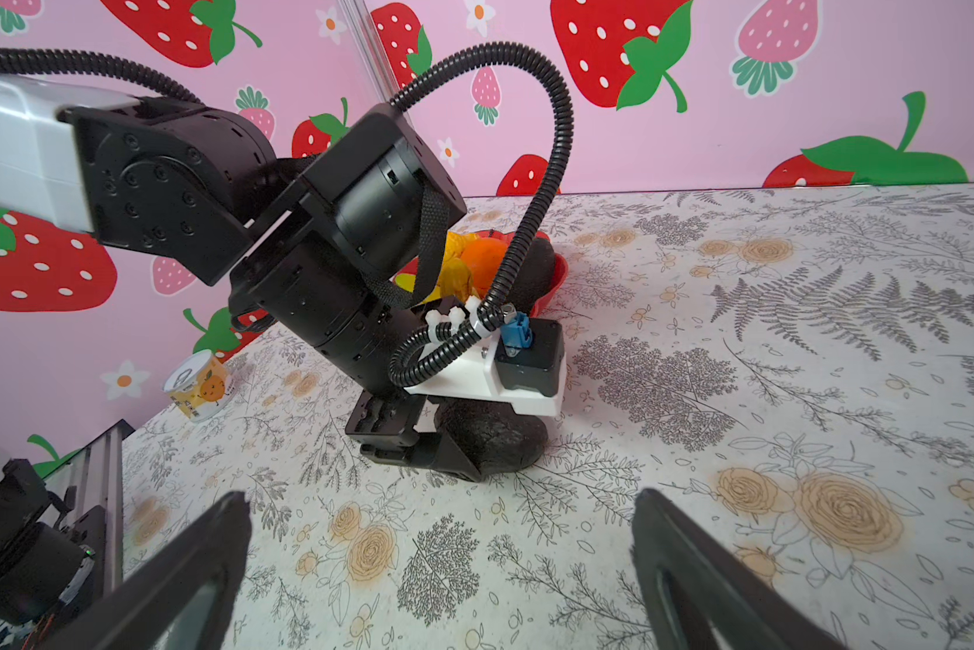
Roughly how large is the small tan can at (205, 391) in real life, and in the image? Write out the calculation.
Real span ≈ 8.2 cm
Edges: (181, 364), (221, 410)
Apparent span = √((221 − 181)² + (410 − 364)²) = 61 px
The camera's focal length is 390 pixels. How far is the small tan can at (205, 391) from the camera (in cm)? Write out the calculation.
Distance = focal length × real span ÷ apparent span = 390 × 8.2 ÷ 61 = 52.4 cm
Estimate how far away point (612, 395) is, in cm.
31.9
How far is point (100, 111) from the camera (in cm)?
15.6
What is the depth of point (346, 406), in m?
0.448
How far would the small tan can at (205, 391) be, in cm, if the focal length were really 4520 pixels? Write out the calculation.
Distance = focal length × real span ÷ apparent span = 4520 × 8.2 ÷ 61 = 607.6 cm
